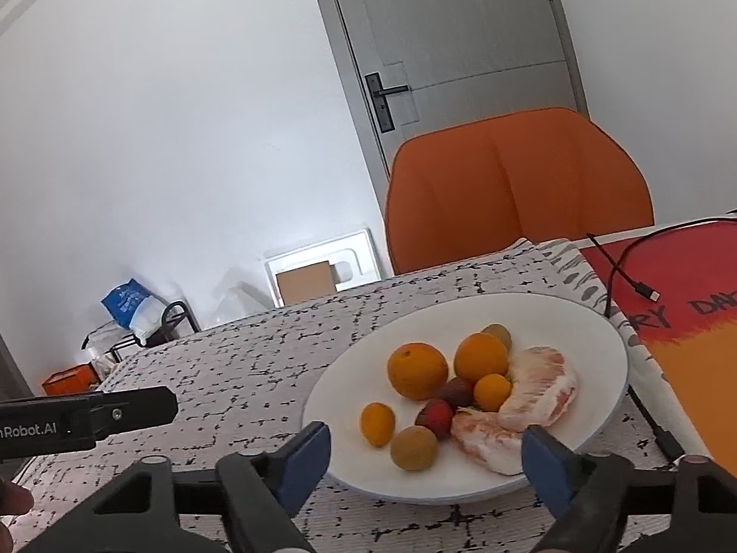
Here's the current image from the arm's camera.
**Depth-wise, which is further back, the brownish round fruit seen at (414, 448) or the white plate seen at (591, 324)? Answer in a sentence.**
Between the white plate seen at (591, 324) and the brownish round fruit seen at (414, 448), the one that lies farther from the camera is the white plate.

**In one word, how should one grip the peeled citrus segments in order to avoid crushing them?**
Gently

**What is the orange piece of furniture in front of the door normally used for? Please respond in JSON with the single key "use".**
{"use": "sitting"}

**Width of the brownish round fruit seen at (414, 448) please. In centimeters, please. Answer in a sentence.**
In reality, the brownish round fruit seen at (414, 448) is 2.8 centimeters wide.

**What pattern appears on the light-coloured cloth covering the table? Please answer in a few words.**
Dark, broken, crack-like lines

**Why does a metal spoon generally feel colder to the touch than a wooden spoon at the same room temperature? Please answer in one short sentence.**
Metal conducts heat away from the hand faster than wood does.

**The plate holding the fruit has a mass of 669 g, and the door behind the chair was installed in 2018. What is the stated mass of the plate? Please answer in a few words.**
669 g

